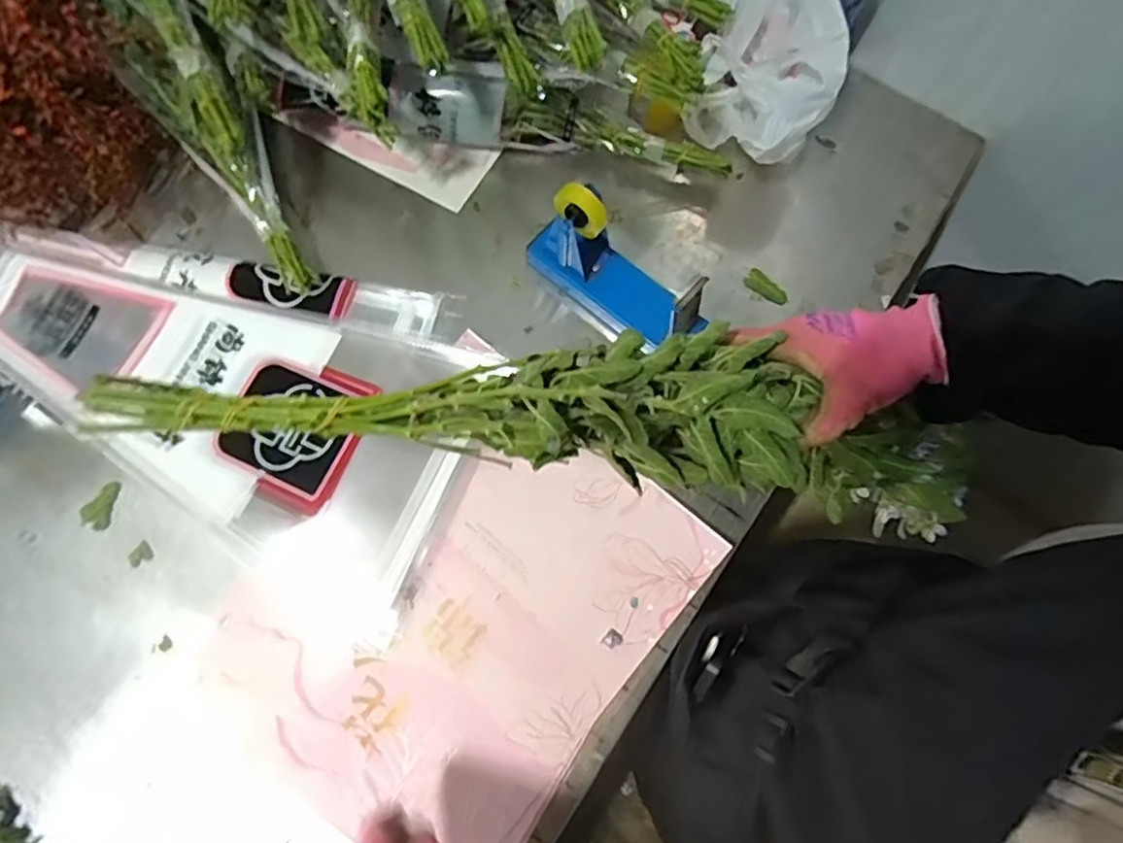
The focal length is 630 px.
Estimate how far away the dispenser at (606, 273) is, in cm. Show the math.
Edges: (552, 200), (706, 324)
Physical size: about 19.5 cm
Size in pixels = sqrt((706 - 552)^2 + (324 - 200)^2) = 198 px
Distance = focal length * physical size / size in pixels = 630 * 19.5 / 198 = 62.0 cm
